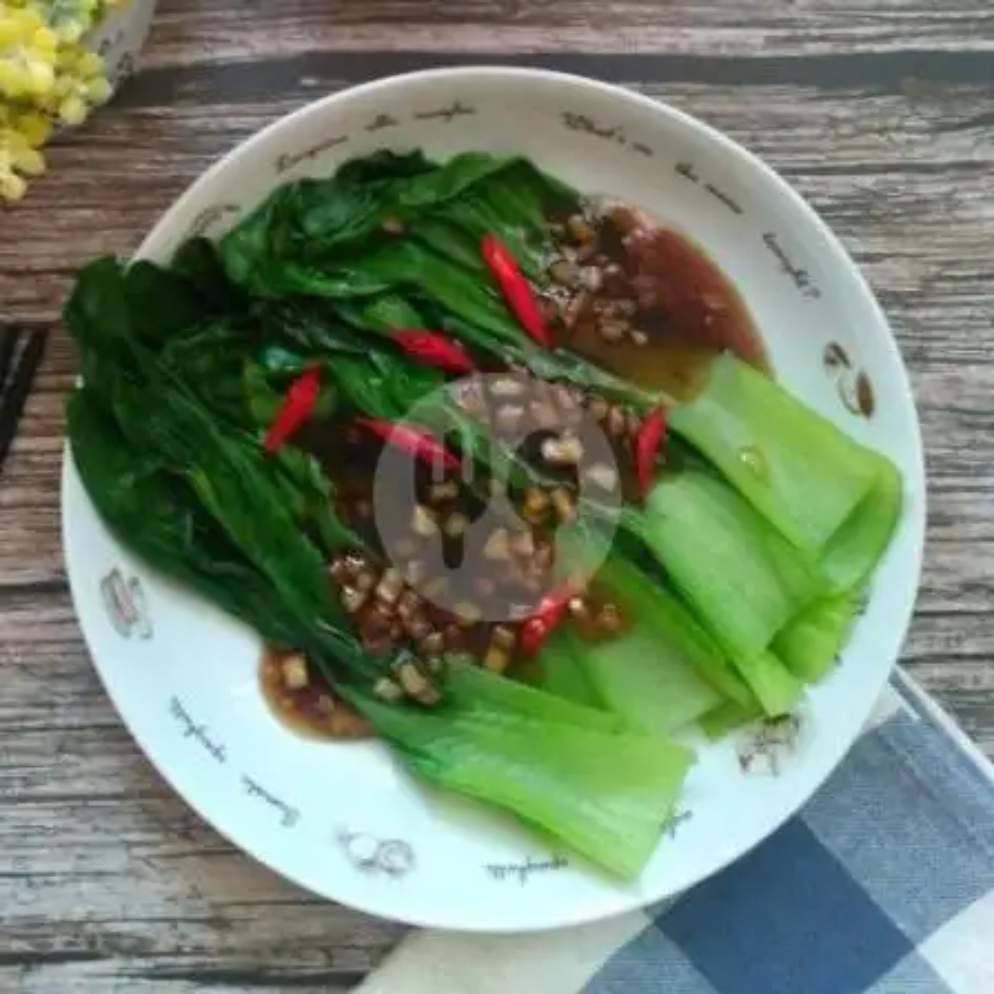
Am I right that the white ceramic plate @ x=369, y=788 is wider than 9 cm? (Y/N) Y
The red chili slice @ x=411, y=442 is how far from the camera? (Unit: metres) Approx. 0.660 m
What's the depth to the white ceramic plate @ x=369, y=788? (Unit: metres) Approx. 0.668 m
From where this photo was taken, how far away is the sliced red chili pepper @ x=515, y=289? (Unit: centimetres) Approx. 66.2 cm
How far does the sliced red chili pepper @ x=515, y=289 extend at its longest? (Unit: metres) Approx. 0.030 m
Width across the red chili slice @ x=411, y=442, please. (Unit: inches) Approx. 0.2 in
